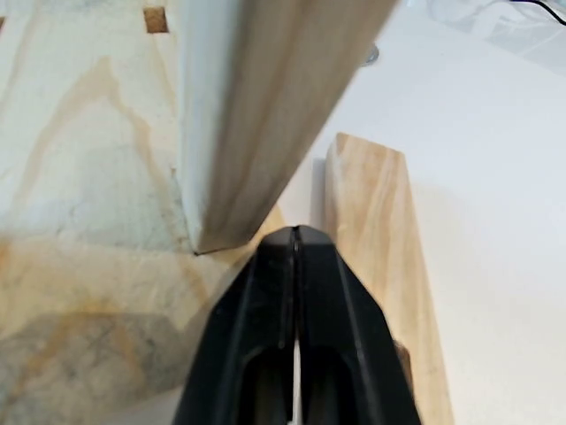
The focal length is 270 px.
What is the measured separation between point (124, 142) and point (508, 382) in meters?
0.179

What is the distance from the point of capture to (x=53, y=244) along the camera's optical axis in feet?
0.291

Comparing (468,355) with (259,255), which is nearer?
(259,255)

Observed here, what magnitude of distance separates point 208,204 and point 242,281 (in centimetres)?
2.1

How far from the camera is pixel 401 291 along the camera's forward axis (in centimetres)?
9.8

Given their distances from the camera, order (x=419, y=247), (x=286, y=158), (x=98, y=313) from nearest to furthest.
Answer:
1. (x=286, y=158)
2. (x=98, y=313)
3. (x=419, y=247)

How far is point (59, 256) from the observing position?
0.287ft

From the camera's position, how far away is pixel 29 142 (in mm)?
105

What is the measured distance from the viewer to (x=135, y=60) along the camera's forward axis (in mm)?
140

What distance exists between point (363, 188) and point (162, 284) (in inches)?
3.52

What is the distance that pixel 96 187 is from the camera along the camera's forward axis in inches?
4.00

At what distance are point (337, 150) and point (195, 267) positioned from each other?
84 mm

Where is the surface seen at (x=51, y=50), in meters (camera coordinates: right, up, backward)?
(-0.122, 0.090, -0.137)

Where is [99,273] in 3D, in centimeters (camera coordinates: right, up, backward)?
(-6.1, -1.5, -8.8)

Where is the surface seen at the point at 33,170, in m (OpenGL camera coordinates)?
(-0.094, 0.020, -0.099)

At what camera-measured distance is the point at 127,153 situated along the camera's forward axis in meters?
0.111

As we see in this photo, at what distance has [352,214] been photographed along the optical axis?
0.113 meters

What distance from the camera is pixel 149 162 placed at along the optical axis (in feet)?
0.362

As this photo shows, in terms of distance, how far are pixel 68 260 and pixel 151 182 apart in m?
0.038

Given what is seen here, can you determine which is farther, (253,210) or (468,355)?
(468,355)

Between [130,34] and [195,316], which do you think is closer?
[195,316]

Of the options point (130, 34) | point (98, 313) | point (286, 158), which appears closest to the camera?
point (286, 158)
